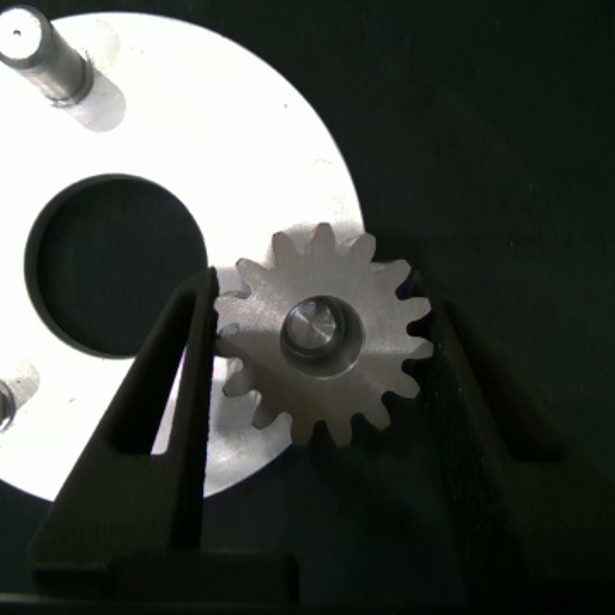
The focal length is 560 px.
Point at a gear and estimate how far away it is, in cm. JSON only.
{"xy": [325, 351], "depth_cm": 11.9}
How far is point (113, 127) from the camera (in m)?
0.150
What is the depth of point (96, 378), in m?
0.155
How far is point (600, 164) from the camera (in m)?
0.160
